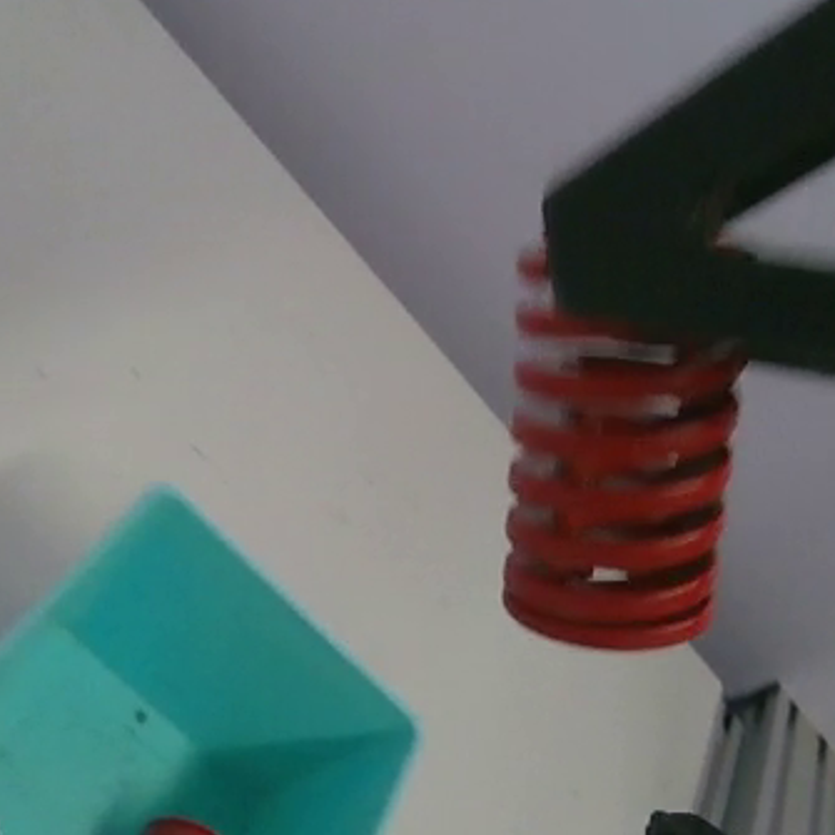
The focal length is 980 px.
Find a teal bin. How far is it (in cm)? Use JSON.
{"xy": [163, 689], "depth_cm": 31.4}
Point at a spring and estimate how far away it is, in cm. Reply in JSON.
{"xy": [621, 427], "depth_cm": 10.9}
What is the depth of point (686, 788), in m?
0.502
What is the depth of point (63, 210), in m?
0.438
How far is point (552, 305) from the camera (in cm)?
10.4
